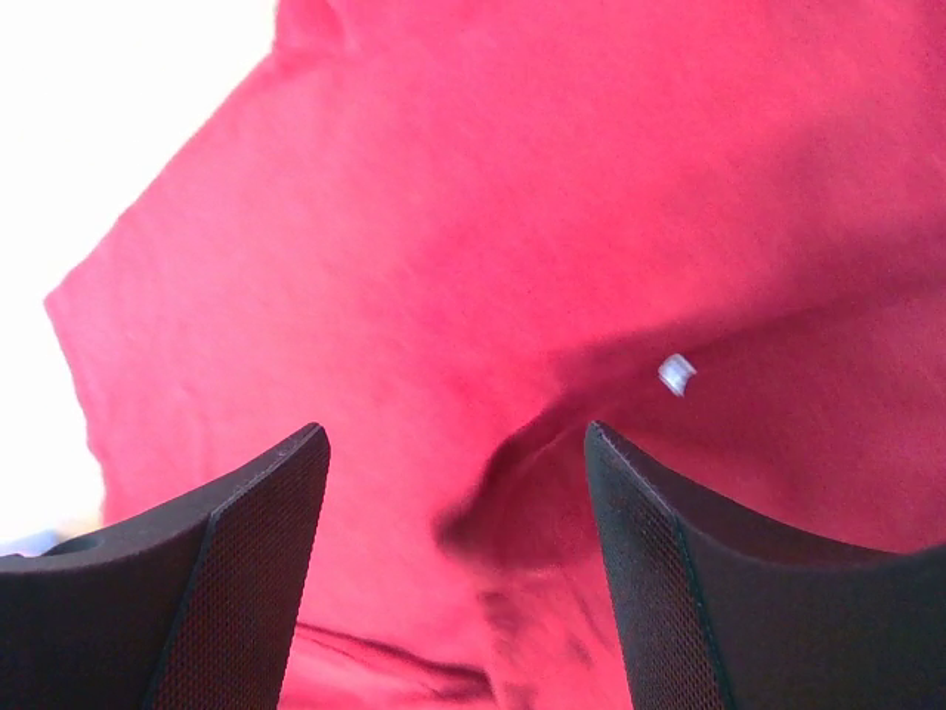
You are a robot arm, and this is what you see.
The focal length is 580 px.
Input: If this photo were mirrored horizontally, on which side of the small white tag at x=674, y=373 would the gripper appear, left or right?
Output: right
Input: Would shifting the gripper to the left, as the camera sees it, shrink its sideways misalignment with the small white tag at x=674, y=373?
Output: no
